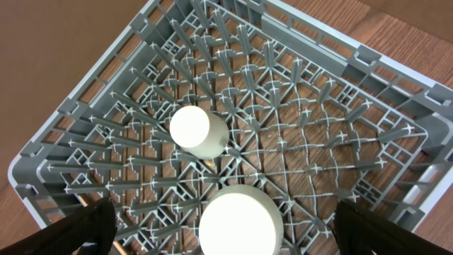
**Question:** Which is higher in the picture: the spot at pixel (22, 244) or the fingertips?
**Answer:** The fingertips.

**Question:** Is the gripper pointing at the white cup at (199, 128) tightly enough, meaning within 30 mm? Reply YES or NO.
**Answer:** NO.

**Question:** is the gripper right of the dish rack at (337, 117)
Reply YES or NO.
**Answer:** NO.

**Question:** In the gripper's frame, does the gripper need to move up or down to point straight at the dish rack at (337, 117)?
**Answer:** Down.

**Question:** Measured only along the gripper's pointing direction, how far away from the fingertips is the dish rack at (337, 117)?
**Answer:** 273 mm.

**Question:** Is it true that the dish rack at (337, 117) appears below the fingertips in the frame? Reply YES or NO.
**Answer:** NO.

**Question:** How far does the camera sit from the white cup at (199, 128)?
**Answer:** 304 mm.

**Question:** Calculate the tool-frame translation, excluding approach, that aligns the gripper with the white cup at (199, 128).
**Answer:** Left: 35 mm / down: 57 mm.

